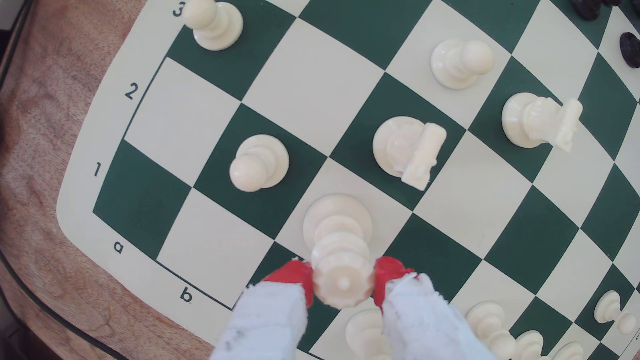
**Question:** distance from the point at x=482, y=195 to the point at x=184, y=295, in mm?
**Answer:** 124 millimeters

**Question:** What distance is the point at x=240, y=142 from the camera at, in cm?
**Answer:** 14 centimeters

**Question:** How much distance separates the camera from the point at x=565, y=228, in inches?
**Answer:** 6 inches

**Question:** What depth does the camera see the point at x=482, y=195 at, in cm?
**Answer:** 15 centimeters

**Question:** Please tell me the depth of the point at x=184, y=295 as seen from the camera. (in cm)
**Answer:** 15 centimeters

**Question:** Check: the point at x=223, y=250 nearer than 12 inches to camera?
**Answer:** yep

